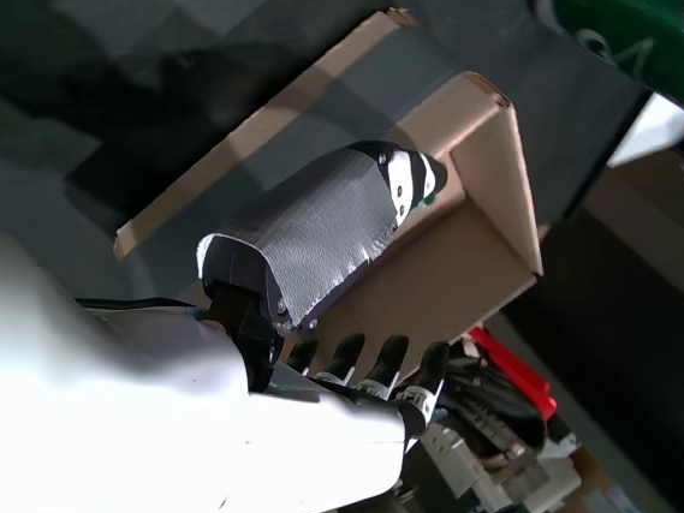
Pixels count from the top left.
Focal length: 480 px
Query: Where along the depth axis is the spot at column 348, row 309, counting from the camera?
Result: about 1.4ft
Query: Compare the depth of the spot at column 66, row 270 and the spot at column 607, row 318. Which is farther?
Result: the spot at column 607, row 318
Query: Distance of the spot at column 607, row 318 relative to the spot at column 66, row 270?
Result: about 8.0ft
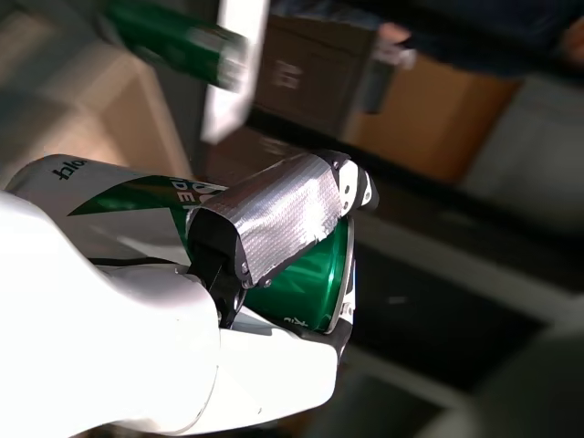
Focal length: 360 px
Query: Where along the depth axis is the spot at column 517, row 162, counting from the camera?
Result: about 6.8ft
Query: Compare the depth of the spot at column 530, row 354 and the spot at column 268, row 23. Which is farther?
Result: the spot at column 530, row 354
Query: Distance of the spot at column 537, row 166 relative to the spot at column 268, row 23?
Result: about 5.6ft
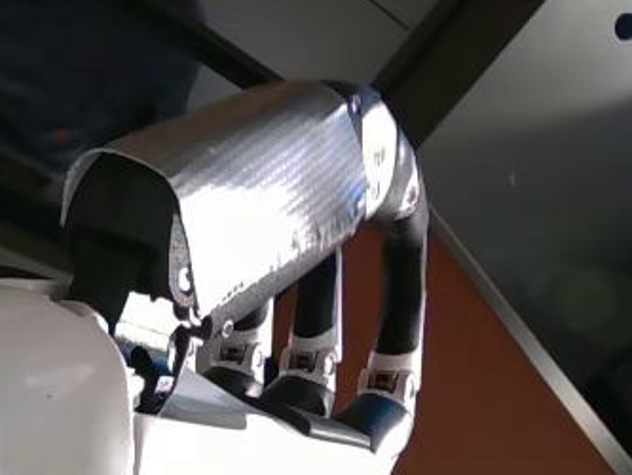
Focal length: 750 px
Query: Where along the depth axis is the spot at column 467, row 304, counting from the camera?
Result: about 2.0ft
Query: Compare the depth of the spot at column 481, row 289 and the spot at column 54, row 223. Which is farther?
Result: the spot at column 54, row 223
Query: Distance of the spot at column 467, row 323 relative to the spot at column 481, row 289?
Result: about 0.1ft
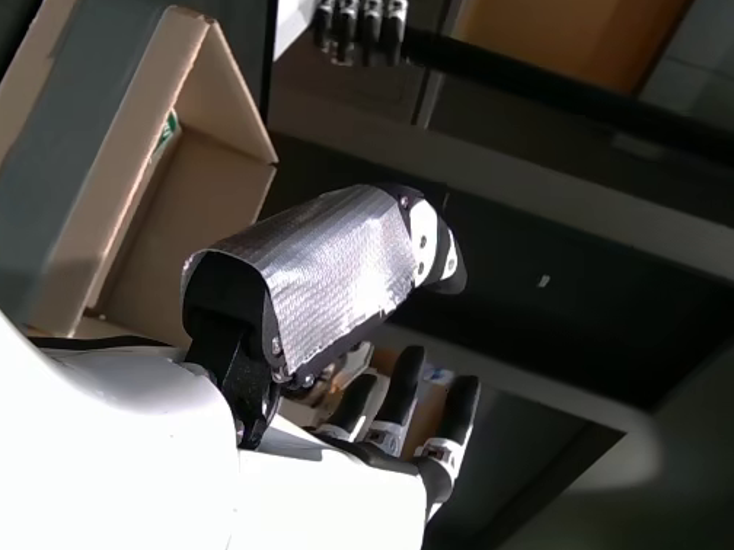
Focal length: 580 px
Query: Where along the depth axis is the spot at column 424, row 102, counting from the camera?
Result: about 7.2ft
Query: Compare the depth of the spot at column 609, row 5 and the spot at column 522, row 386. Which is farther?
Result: the spot at column 522, row 386
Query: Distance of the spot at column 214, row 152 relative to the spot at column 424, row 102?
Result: about 5.9ft
